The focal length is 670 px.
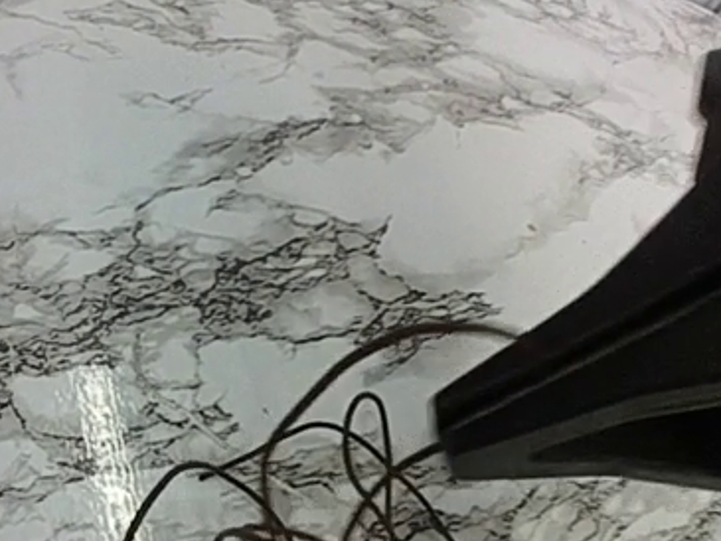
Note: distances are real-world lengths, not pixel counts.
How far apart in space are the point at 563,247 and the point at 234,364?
174 mm

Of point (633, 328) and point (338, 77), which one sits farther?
point (338, 77)

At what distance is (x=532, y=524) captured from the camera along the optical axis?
22.4 centimetres

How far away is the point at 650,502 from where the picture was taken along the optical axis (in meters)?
0.253

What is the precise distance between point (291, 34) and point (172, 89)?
75 millimetres

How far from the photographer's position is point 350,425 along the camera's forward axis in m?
0.214

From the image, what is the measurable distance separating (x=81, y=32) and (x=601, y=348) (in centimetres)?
24.2

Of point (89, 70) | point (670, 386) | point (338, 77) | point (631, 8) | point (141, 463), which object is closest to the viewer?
point (670, 386)

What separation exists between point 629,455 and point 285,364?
4.91 inches

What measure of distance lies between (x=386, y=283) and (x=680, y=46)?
0.450 m

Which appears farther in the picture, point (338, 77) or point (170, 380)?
point (338, 77)

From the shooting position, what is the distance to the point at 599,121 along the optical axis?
0.385 meters

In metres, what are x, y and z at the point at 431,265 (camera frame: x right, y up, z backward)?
(0.028, 0.002, -0.264)

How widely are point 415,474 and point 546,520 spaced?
0.057 metres

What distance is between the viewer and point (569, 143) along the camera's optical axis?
357 millimetres

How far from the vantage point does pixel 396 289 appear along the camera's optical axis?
250mm

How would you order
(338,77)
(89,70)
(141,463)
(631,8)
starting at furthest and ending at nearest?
(631,8), (338,77), (89,70), (141,463)

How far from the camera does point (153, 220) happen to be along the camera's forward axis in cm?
22.1

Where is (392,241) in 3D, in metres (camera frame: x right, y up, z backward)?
(0.012, 0.011, -0.261)

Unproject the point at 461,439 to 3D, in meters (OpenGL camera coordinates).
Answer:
(0.017, -0.028, -0.109)

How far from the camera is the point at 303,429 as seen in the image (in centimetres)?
20.6

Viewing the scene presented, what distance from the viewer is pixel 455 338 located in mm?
250

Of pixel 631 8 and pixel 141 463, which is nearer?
pixel 141 463
